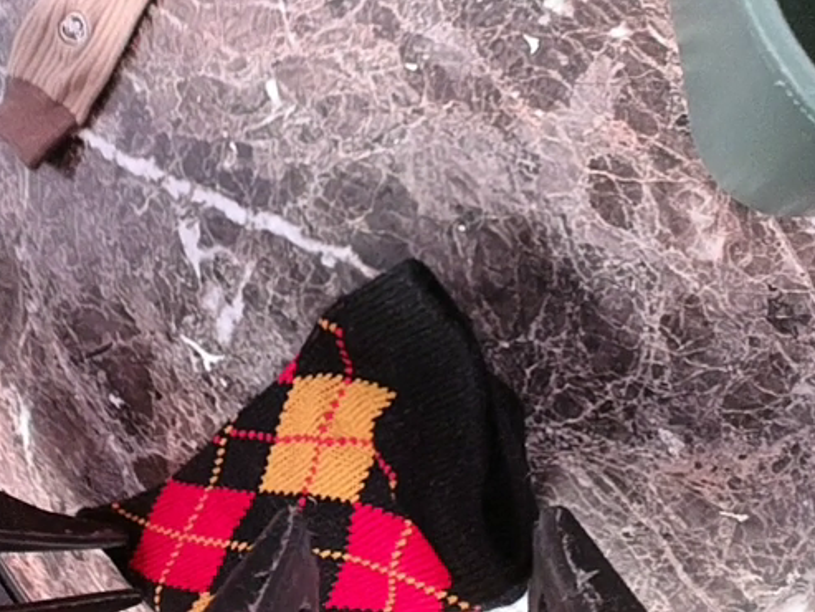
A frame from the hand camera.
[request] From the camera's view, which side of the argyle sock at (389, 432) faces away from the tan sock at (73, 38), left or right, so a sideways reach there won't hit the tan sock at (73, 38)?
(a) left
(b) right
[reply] b
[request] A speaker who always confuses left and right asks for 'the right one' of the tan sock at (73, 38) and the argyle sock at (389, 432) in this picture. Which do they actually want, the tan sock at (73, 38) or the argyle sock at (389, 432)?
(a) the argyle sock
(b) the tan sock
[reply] b
